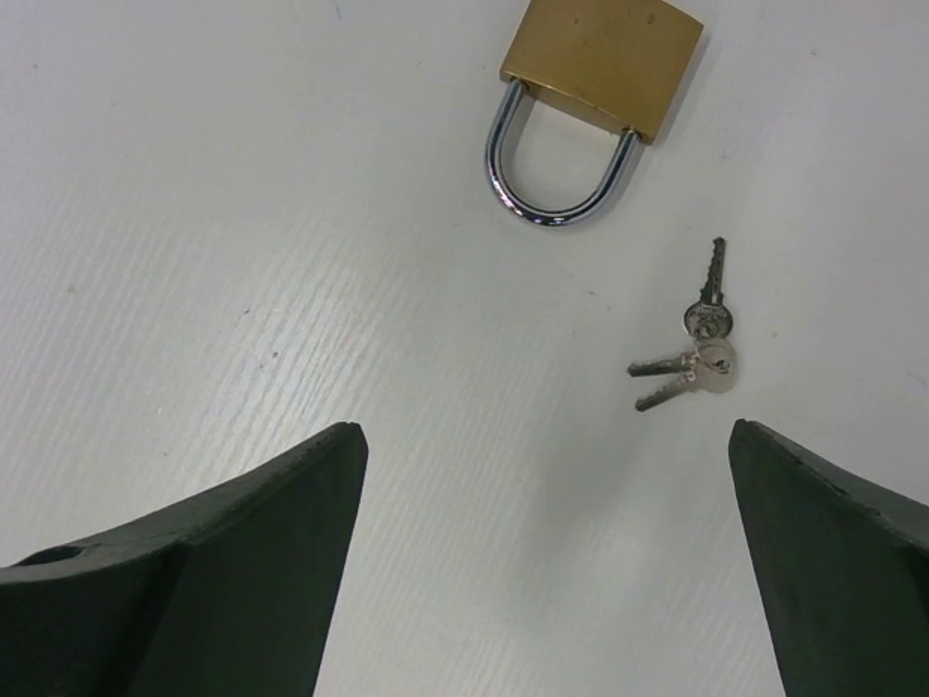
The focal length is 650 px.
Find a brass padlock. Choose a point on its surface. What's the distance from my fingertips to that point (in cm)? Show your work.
Where the fingertips would meet: pixel (546, 434), depth ≈ 15.0 cm
Brass padlock: pixel (597, 59), depth ≈ 24.9 cm
Ahead = object depth − fingertip depth = 24.9 − 15.0 = 9.9 cm
Right of the fingertips ≈ 1.9 cm
Down from the fingertips ≈ -13.4 cm
Straight-line distance = √(ahead² + right² + down²) = √(9.9² + 1.9² + (-13.4)²) = 16.8 cm
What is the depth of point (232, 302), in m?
0.257
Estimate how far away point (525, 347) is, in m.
0.260
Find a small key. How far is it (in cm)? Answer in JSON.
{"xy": [708, 317], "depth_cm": 26.1}
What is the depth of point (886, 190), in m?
0.267
